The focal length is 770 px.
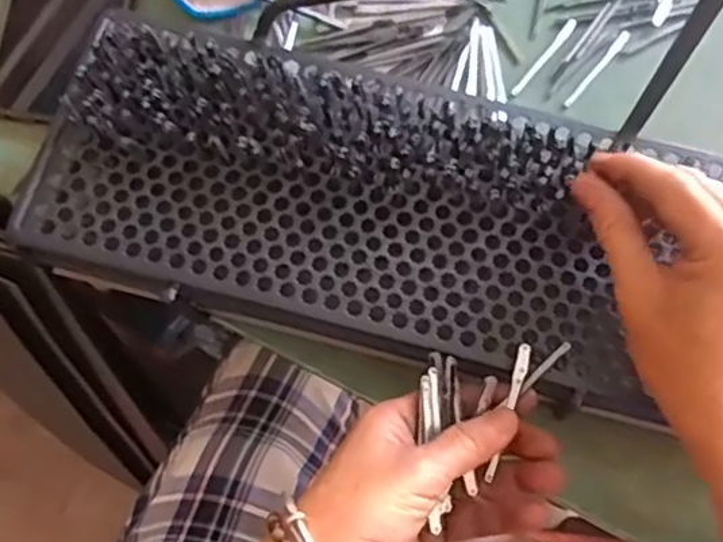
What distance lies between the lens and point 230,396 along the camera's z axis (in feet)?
1.779

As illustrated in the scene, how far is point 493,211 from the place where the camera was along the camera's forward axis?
397 mm

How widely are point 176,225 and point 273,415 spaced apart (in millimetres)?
176

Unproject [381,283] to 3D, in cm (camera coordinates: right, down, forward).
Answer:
(1.2, 0.7, 39.0)

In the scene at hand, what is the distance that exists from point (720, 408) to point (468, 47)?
11.50 inches

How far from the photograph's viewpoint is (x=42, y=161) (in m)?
0.423

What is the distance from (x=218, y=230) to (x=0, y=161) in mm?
191

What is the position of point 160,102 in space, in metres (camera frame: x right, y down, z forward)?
(-0.104, -0.088, 0.418)

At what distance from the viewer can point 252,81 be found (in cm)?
41.4

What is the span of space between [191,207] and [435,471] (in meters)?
0.190

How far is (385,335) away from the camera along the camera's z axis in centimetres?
38.6

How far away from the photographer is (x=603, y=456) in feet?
1.388

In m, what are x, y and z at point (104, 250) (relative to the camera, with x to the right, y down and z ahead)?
(-0.130, -0.009, 0.405)

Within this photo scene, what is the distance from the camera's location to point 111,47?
0.426 metres

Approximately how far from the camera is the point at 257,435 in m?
0.515

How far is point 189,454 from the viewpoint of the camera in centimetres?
51.7
